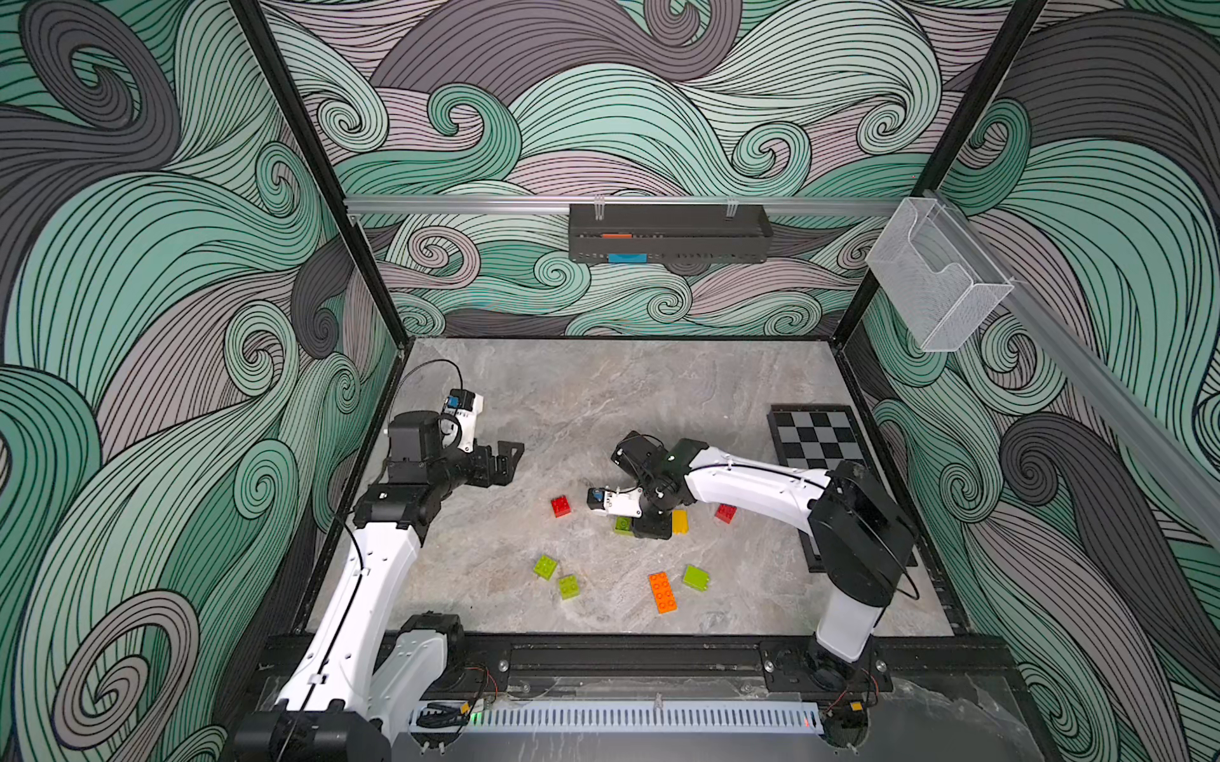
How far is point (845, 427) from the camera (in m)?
1.009
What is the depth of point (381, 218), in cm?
101.2
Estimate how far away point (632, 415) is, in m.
1.079
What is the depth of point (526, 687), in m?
0.729
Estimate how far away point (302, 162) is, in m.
0.874
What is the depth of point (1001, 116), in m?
0.782
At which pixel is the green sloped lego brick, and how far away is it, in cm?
(694, 576), 83.5 cm
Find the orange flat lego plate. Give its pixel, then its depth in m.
(664, 597), 0.812 m
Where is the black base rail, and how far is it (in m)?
(615, 667), 0.760 m
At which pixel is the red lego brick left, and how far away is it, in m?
(560, 506), 0.911 m
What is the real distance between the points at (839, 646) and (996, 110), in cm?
90.9
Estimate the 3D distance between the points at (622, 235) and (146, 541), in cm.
88.2
